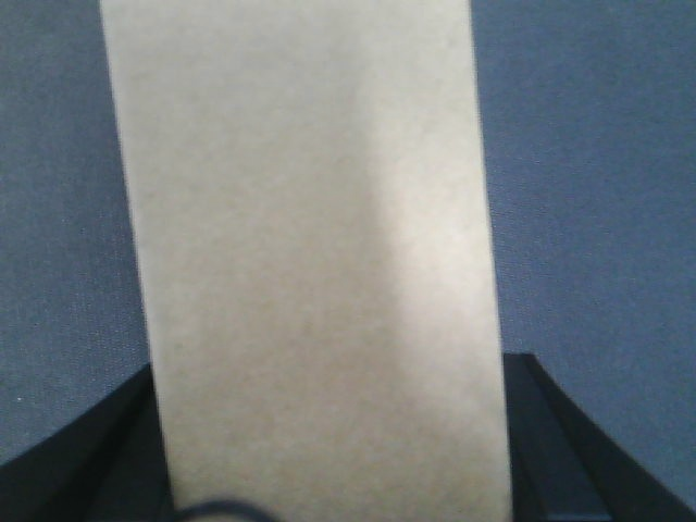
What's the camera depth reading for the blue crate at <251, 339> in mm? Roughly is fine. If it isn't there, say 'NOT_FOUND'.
NOT_FOUND
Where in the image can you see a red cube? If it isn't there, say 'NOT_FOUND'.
NOT_FOUND
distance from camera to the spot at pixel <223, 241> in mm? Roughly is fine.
Around 75 mm
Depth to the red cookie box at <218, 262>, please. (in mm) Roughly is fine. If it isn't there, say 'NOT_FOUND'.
NOT_FOUND
